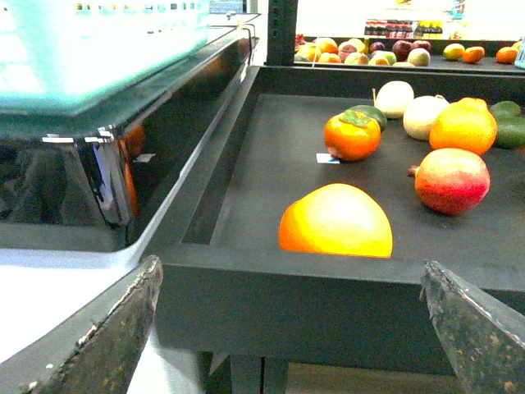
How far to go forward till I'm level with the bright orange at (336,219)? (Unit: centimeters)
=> ~12.1cm
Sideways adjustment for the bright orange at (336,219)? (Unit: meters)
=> 0.046m right
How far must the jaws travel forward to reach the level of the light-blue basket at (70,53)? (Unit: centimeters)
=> ~11.2cm
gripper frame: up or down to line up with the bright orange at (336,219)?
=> down
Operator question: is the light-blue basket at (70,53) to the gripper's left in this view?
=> yes
